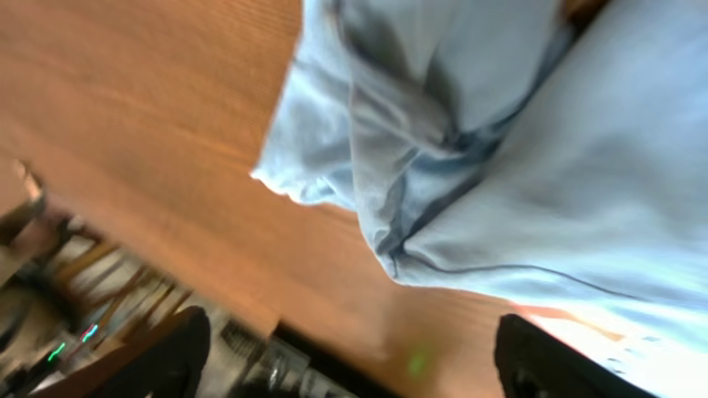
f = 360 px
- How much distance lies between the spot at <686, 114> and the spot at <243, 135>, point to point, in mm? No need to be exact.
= 236
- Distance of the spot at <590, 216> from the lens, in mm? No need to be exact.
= 132
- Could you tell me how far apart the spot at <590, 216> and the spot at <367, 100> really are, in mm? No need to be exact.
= 95
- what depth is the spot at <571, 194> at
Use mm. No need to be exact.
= 132
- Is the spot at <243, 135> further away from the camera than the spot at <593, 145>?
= yes
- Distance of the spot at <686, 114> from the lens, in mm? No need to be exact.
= 123
